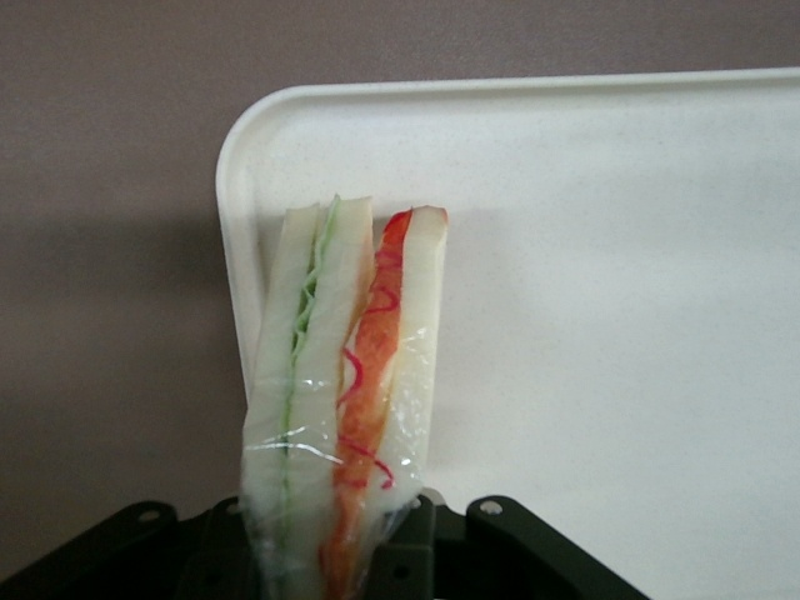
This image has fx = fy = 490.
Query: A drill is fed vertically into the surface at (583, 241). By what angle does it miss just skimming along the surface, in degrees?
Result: 89
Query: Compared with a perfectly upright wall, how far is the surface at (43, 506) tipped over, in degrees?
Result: 90
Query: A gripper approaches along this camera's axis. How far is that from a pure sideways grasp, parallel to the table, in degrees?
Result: 76
